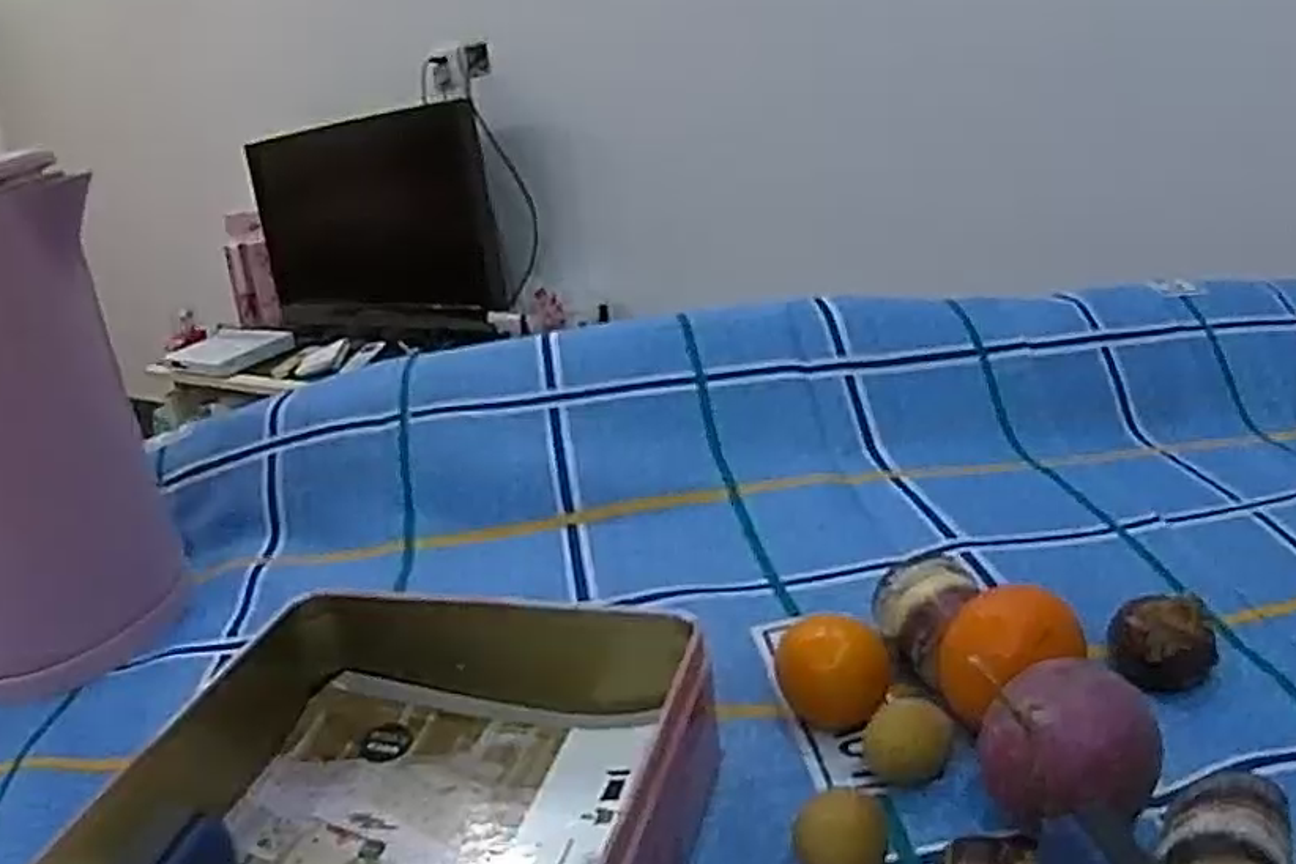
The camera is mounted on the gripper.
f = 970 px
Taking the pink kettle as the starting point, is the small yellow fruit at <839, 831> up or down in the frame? Down
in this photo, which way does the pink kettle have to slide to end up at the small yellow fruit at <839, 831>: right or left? Right
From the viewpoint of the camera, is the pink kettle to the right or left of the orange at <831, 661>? Left
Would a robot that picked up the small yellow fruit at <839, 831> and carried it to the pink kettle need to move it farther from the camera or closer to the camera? Farther
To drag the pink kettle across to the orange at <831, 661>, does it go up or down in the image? Down
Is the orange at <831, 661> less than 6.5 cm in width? Yes
